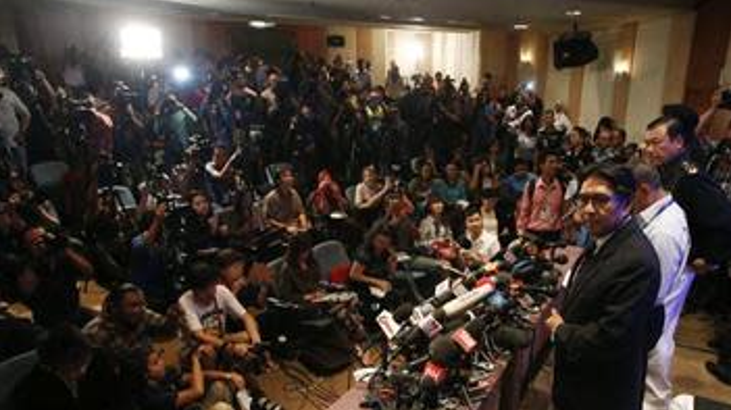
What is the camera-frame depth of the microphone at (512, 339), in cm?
232.0
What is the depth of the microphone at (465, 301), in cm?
241.0
